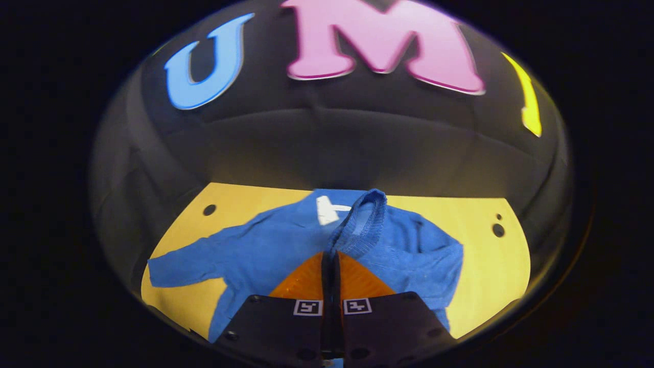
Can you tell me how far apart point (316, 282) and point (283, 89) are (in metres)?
0.34

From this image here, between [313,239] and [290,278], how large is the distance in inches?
9.33

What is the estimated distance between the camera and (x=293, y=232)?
13.46 inches

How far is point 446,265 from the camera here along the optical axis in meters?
0.21

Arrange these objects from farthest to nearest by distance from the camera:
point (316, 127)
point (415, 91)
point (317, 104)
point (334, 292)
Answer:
point (316, 127) > point (317, 104) > point (415, 91) > point (334, 292)

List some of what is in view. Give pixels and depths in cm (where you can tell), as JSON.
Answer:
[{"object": "blue button-front jacket", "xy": [265, 250], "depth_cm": 30.0}, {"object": "yellow table", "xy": [485, 266]}]

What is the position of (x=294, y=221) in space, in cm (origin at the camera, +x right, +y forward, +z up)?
(-7.9, 37.0, -8.7)

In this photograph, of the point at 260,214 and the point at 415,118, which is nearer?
the point at 415,118

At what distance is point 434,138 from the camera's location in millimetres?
272

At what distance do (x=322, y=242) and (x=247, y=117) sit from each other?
35.4 centimetres

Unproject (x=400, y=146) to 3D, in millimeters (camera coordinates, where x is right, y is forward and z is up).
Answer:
(152, 308, 99)

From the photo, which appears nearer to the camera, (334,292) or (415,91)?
(334,292)

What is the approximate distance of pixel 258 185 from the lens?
0.50 metres

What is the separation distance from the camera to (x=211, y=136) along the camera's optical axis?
0.36 metres

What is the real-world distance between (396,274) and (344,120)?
0.33 metres

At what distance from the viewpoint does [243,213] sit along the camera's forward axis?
413mm

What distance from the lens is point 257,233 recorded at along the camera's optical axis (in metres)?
0.34

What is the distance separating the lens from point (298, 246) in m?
0.31
